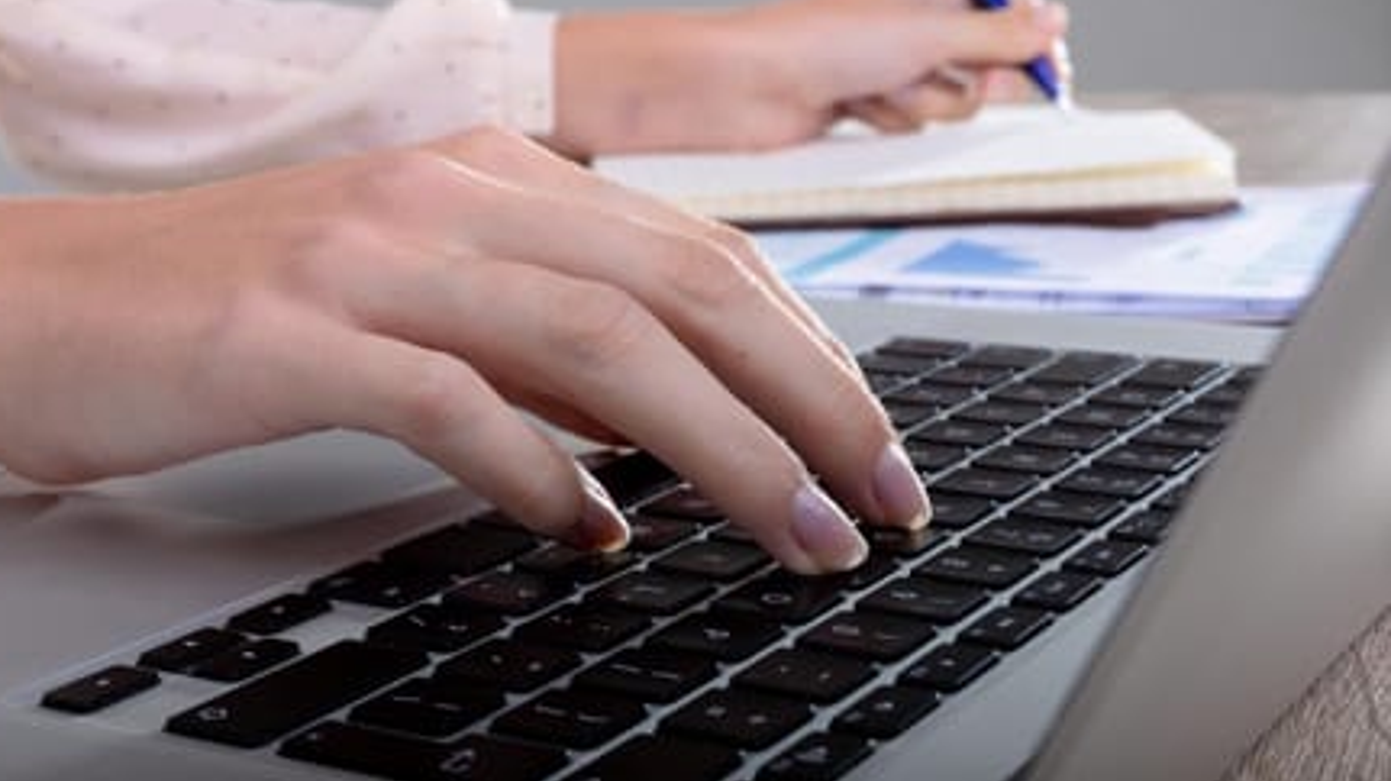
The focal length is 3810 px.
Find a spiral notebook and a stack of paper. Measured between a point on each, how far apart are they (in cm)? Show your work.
Spiral notebook: at (963, 172), depth ≈ 114.1 cm
Stack of paper: at (1092, 263), depth ≈ 104.7 cm
Difference across the image ≈ 3.7 cm
Depth difference = 114.1 - 104.7 = 9.4 cm
Straight-line distance = sqrt(difference across the image^2 + depth difference^2) = sqrt(3.7^2 + 9.4^2) = 10.1 cm
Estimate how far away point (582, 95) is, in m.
1.29
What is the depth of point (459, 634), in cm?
73.6
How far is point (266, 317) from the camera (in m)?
0.81
